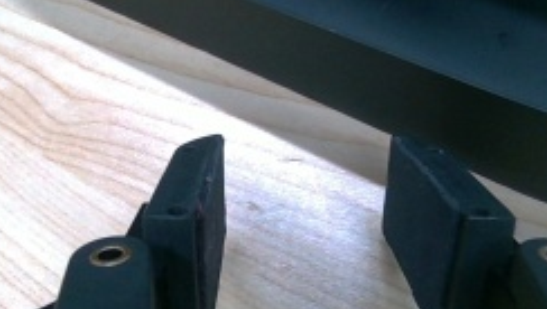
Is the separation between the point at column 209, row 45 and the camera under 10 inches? yes
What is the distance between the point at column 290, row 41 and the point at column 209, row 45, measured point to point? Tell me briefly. I'd say 1.2 inches.
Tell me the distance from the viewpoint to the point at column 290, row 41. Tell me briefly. 4.6 inches.
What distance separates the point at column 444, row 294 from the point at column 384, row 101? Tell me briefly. The distance is about 2.0 inches.
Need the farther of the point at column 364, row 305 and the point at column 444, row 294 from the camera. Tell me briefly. The point at column 364, row 305.
